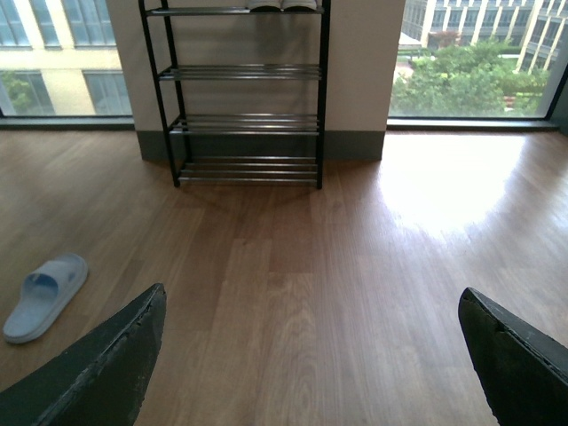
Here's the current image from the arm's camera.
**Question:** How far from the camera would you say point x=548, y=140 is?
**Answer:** 154.4 centimetres

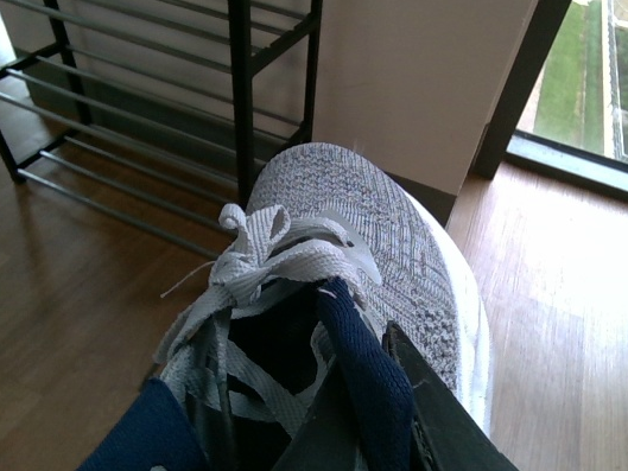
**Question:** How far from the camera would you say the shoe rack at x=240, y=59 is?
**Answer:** 51.3 centimetres

